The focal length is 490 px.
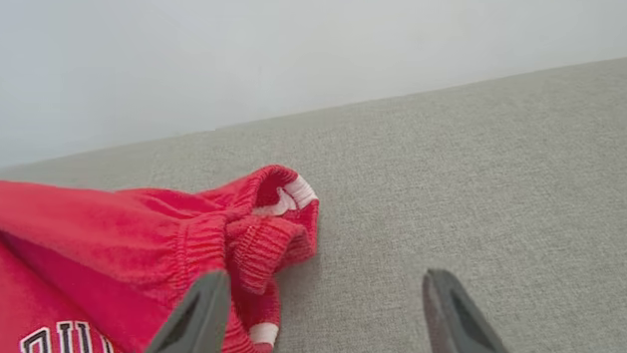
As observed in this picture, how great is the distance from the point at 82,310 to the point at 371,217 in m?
0.159

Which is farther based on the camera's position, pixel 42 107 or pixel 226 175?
pixel 42 107

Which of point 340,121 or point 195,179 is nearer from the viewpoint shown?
point 195,179

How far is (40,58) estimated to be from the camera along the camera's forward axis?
559 millimetres

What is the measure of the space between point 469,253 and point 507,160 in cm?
9.2

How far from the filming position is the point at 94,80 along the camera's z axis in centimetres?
57.4

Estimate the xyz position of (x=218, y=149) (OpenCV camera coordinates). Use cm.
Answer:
(-7.5, -2.1, 39.6)

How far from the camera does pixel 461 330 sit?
0.272 ft

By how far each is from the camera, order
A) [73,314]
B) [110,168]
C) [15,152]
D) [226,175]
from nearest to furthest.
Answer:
1. [73,314]
2. [226,175]
3. [110,168]
4. [15,152]

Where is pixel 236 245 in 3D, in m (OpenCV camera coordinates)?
(-0.031, 0.028, 0.197)

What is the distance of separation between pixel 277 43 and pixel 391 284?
38.1cm

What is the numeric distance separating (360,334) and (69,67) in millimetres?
491

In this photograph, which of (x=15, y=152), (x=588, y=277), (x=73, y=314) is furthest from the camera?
(x=15, y=152)

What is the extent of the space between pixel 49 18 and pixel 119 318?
46.3cm

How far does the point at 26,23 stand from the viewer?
0.541 meters

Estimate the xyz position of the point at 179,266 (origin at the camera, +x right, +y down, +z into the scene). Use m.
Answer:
(-0.049, 0.033, 0.180)

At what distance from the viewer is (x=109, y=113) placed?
1.951ft

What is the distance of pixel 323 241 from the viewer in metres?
0.274

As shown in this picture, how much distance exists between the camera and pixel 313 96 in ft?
1.929

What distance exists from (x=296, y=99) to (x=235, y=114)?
0.075m

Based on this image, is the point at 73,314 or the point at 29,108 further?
the point at 29,108

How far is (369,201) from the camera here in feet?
0.975

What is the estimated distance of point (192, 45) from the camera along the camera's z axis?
556mm
